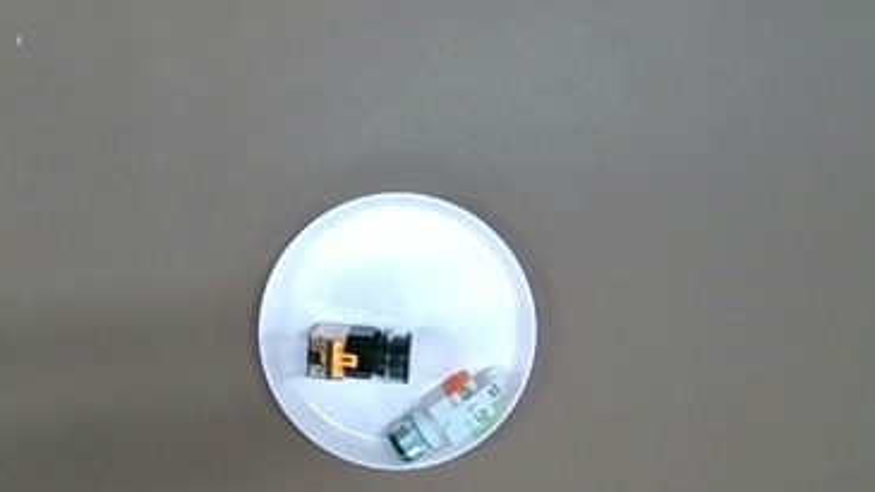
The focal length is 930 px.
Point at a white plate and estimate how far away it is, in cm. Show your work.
Location: (401, 262)
Edges: (260, 332), (535, 332)
Size in pixels = 535 - 260 = 275 px
Actual size ≈ 18.5 cm
Distance = focal length * actual size / size in pixels = 930 * 18.5 / 275 = 62.6 cm
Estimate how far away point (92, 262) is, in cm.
63.2
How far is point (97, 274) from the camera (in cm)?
63.2
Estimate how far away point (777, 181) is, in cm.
63.4
